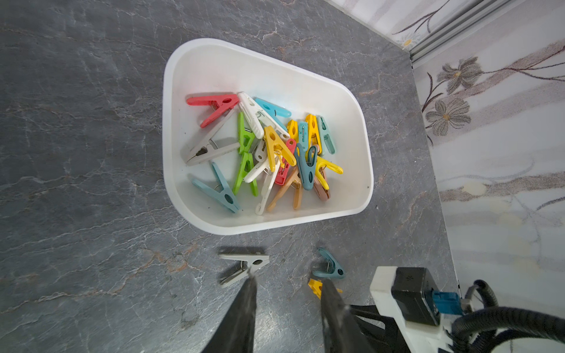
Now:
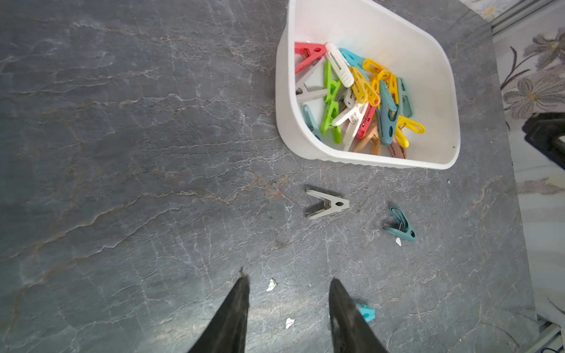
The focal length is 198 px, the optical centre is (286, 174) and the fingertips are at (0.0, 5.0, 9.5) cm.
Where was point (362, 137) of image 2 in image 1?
[283, 184]
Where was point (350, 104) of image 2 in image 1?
[262, 158]
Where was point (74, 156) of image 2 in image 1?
out of view
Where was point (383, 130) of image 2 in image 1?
[303, 176]
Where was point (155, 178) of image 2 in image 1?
[1, 289]
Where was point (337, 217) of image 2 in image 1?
[259, 273]
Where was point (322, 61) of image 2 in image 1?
[235, 110]
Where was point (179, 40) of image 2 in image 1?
[37, 109]
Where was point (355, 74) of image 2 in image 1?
[267, 125]
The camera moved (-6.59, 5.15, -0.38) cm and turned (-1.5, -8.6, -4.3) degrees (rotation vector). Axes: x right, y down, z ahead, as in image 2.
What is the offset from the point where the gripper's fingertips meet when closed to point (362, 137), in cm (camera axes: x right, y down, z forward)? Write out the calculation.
Same point in image 1: (283, 184)
Lens distortion: small
Without the rotation = (283, 184) rotated by (1.5, 8.6, 4.3) degrees = (312, 180)
Shift in x = 312 − 362 = -50 px
Pixels from centre = 312 − 286 = 26 px
Depth = (focal length × move right − pixels from centre × move ahead) / shift = (198 × (-6.59) − 26 × (-0.38)) / (-50) = (-1304.82 − (-9.88)) / (-50) = -1294.94 / (-50) = 25.9 cm
Right of the camera ≈ 9.9 cm
Down from the camera ≈ -4.6 cm
From the fingertips = (right, down, depth) − fingertips = (9.9, -4.6, 25.9) − (0.0, 5.0, 9.5) = (9.9, -9.6, 16.4) cm
Would closing now pinch that exact spot? no
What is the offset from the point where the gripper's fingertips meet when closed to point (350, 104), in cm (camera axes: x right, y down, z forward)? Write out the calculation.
Same point in image 1: (262, 158)
Lens distortion: small
Without the rotation = (262, 158) rotated by (1.5, 8.6, 4.3) degrees = (293, 152)
Shift in x = 293 − 350 = -57 px
Pixels from centre = 293 − 286 = 7 px
Depth = (focal length × move right − pixels from centre × move ahead) / shift = (198 × (-6.59) − 7 × (-0.38)) / (-57) = (-1304.82 − (-2.66)) / (-57) = -1302.16 / (-57) = 22.8 cm
Right of the camera ≈ 7.4 cm
Down from the camera ≈ -7.6 cm
From the fingertips = (right, down, depth) − fingertips = (7.4, -7.6, 22.8) − (0.0, 5.0, 9.5) = (7.4, -12.6, 13.3) cm
Would closing now pinch that exact spot? no
